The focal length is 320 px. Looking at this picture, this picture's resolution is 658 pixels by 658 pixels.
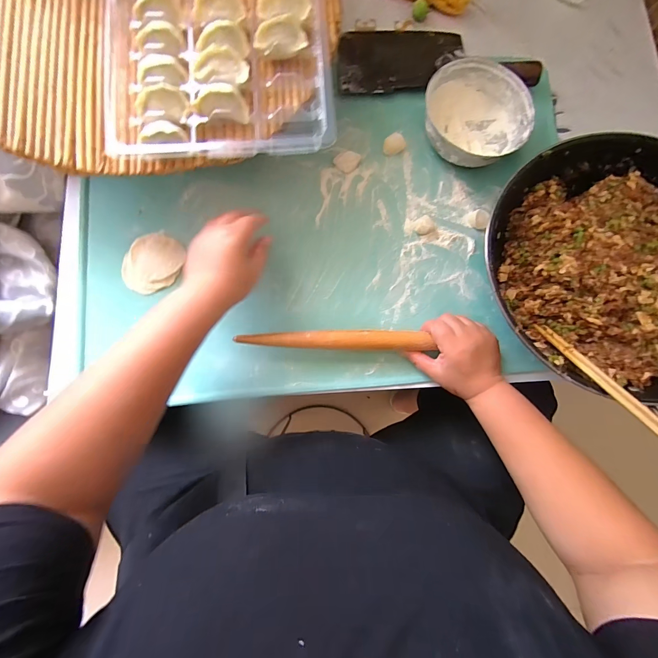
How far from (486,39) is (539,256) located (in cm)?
38.1

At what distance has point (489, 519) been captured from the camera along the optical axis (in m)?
0.406

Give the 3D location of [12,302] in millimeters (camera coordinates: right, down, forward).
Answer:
(-465, -39, 466)

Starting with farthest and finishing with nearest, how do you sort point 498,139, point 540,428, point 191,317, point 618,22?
1. point 618,22
2. point 498,139
3. point 540,428
4. point 191,317

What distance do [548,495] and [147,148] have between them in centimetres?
51.3

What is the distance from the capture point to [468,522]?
0.245 metres

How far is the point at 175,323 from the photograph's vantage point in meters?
0.282

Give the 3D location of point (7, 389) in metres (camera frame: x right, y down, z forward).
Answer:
(-0.511, 0.096, 0.505)

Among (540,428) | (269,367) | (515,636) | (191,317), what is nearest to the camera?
(515,636)

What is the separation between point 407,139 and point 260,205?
9.47 inches

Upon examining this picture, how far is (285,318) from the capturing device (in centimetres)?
41.8

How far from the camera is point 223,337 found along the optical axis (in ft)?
1.310

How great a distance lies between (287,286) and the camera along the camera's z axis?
421 mm

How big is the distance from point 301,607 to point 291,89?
435mm

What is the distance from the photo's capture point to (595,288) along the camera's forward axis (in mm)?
368

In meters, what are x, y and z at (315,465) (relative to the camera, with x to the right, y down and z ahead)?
(-0.015, 0.147, 0.343)

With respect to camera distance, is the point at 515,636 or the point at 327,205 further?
the point at 327,205

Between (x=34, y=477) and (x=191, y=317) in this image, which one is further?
(x=191, y=317)

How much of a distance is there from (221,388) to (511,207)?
44.3 centimetres

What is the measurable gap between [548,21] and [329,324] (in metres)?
0.623

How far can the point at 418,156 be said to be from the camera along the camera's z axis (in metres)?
0.468

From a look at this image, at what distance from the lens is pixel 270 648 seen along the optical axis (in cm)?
15.2

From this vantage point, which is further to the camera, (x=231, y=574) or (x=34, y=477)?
(x=34, y=477)
